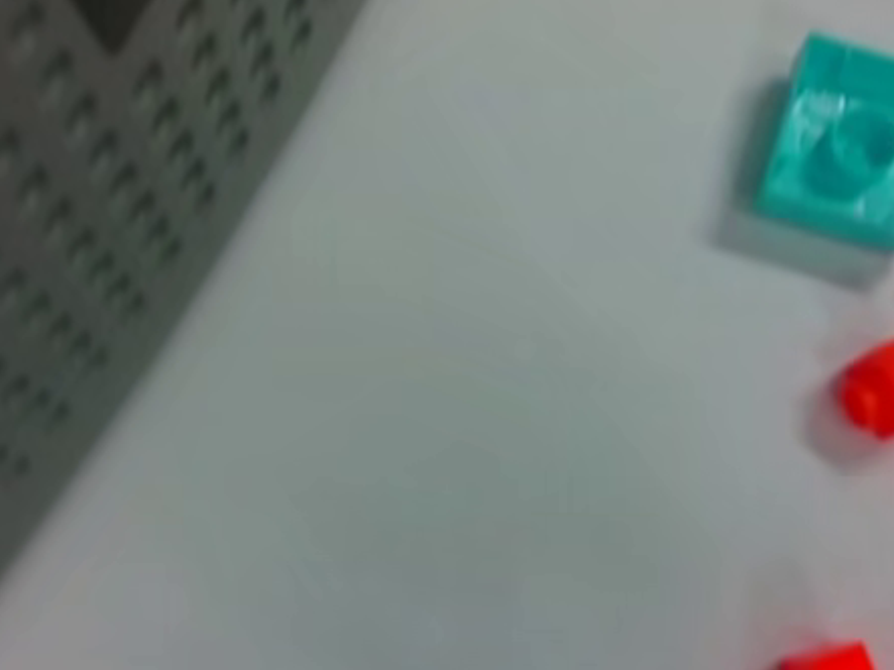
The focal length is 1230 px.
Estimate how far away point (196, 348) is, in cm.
23.0
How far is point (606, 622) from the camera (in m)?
0.223
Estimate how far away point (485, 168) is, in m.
0.235
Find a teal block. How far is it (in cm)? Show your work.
Pixel: (866, 146)
Opposite edges: (840, 235), (891, 57)
Span in pixels = √((891 − 840)² + (235 − 57)²) = 185 px
Actual span ≈ 3.4 cm
Depth = focal length × actual span ÷ span in pixels = 1230 × 3.4 ÷ 185 = 22.6 cm
